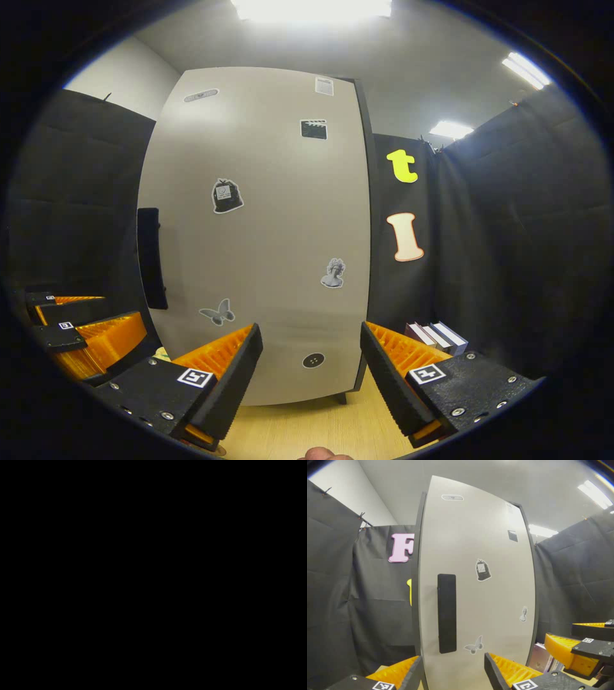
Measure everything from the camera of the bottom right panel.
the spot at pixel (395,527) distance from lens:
118.2 cm.
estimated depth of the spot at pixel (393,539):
113.0 cm.
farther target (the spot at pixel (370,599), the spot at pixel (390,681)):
The spot at pixel (370,599).
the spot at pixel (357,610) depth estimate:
82.6 cm.
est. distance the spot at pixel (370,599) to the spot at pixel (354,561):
44.6 cm.
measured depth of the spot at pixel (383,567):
102.5 cm.
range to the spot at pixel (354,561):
94.2 cm.
